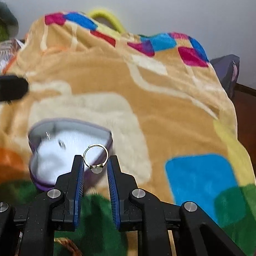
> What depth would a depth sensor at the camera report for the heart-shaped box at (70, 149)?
Approximately 18.9 cm.
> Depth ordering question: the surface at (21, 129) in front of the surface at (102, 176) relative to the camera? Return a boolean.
False
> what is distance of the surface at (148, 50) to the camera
Approximately 64.4 cm.
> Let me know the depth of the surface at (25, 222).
Approximately 5.3 cm.
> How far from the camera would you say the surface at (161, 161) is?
Approximately 20.8 cm.
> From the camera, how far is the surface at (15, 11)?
Approximately 111.9 cm.
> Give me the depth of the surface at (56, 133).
Approximately 20.3 cm.
